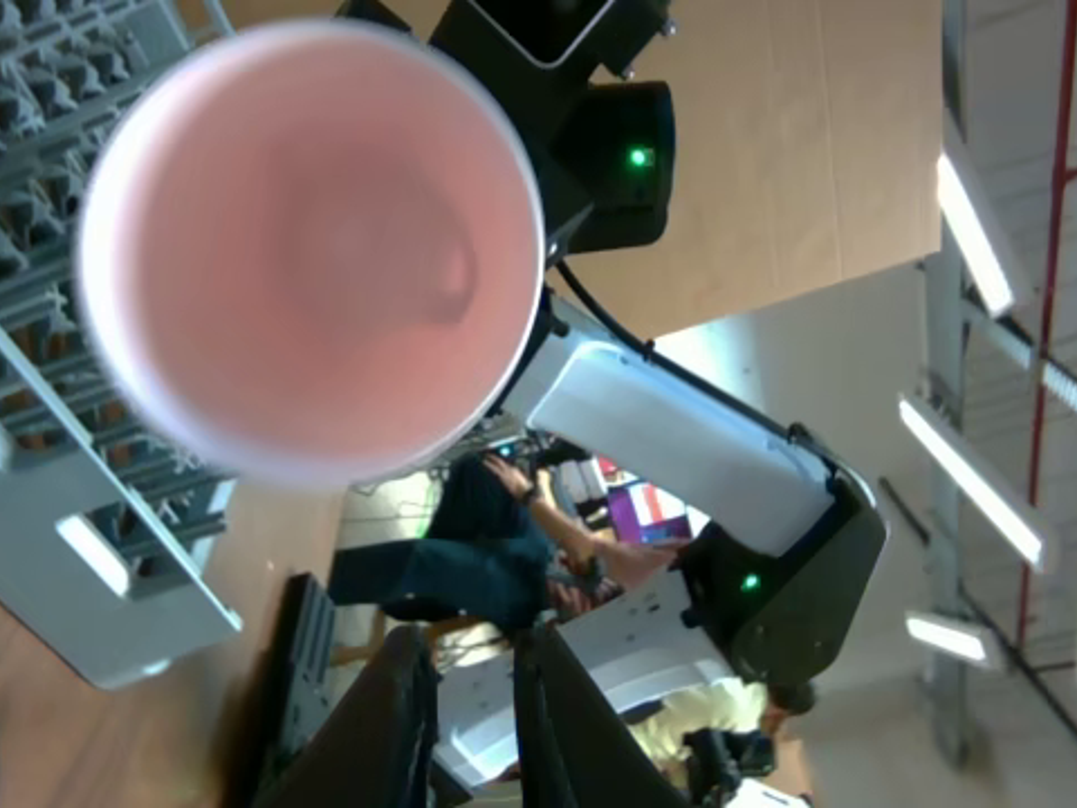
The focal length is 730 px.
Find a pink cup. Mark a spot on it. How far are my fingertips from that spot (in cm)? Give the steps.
Where the fingertips would meet: pixel (471, 662), depth: about 9.5 cm
Pink cup: pixel (310, 221), depth: about 12.0 cm
Forward = object depth - fingertip depth = 12.0 - 9.5 = 2.5 cm
Right of the fingertips: about -2.7 cm
Down from the fingertips: about -6.4 cm
Straight-line distance = sqrt(forward^2 + right^2 + down^2) = sqrt(2.5^2 + (-2.7)^2 + (-6.4)^2) = 7.4 cm
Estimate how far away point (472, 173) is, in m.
0.12
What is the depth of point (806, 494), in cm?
38.3
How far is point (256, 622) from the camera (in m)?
0.61
